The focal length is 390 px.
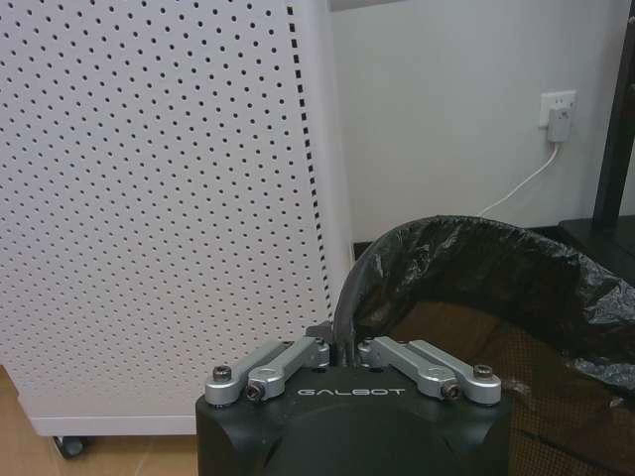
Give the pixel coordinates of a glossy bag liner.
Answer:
(496, 279)

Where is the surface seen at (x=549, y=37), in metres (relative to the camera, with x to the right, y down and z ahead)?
(0.551, -0.491, 0.925)

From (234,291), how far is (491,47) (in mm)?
878

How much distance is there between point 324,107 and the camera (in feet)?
1.368

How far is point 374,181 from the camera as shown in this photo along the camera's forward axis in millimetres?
1104

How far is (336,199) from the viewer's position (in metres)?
0.460

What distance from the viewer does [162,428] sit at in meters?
0.606

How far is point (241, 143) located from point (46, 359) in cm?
45.0

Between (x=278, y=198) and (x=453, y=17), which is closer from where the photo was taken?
(x=278, y=198)

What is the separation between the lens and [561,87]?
3.175ft

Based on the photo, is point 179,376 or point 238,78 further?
point 179,376

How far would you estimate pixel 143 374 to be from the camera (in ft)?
1.848

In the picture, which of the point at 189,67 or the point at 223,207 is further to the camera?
the point at 223,207

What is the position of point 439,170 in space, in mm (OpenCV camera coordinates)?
(332, -200, 1077)

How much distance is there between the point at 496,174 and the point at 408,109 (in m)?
0.307

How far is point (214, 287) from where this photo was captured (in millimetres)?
490

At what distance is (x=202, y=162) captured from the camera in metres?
0.424

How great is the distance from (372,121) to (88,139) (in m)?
0.755
